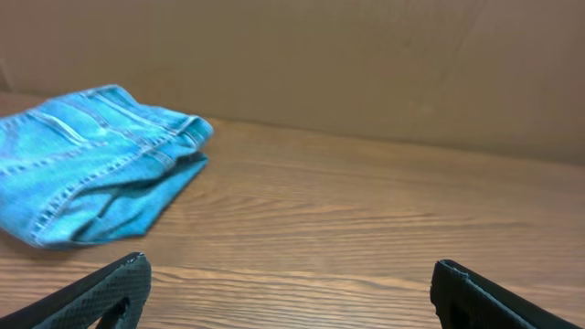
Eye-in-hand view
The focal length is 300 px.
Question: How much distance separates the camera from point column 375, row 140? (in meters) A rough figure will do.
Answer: 0.65 m.

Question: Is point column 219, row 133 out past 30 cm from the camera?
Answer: Yes.

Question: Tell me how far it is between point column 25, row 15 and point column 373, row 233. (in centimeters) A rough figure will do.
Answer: 65 cm.

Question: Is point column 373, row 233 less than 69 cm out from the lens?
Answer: Yes.

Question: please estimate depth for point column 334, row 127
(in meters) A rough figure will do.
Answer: 0.63 m.

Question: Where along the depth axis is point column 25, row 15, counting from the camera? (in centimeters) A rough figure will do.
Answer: 48 cm.

